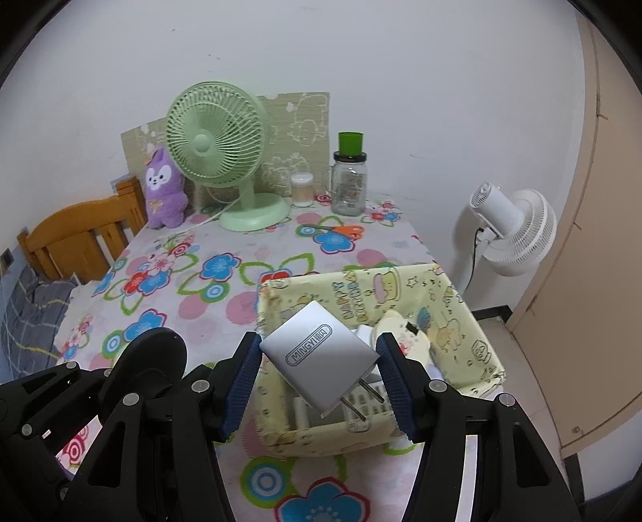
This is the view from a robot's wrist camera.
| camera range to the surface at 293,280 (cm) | 24.3 |
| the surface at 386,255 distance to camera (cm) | 43.5 |
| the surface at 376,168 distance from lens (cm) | 61.8 |
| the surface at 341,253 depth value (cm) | 44.0 |
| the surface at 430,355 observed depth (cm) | 26.1 |
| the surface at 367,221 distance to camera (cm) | 53.1 |
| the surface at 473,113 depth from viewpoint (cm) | 49.5 |
